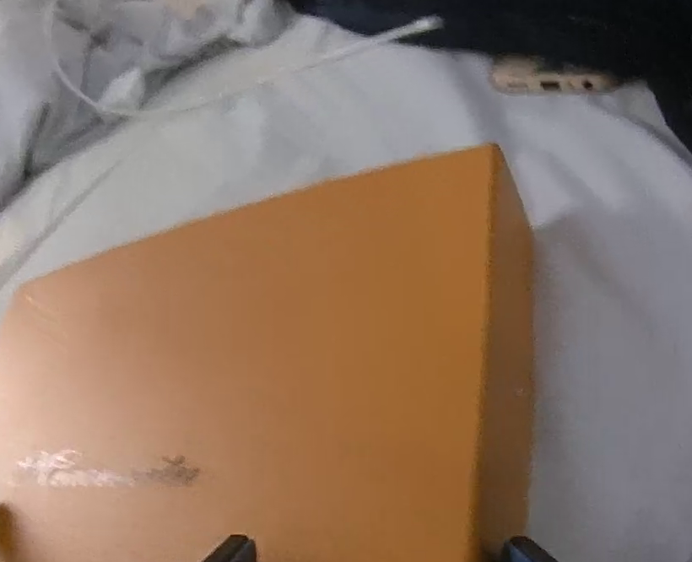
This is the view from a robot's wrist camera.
Give an estimate of the distance between point 34,124 and point 456,388. In cm, please.
Answer: 64.8 centimeters
Determine the distance from point 327,275 to point 304,155. In cm, please.
Answer: 12.6 centimeters
I'd like to know which is nearer the camera: point 327,275 or point 69,60.
Answer: point 327,275
What's the straight distance from point 408,525 over to point 69,60, in cm?
Answer: 70.0 centimeters
What's the camera depth reading for point 34,124, in cm?
Answer: 63.2 centimeters
what is distance of point 240,88 to the camera
In cm, please.
Answer: 48.0 centimeters
Range to point 456,388, in cm?
Answer: 14.2 centimeters
Guess how far point 408,525 is from the lens. In cm, please.
Answer: 12.5 centimeters
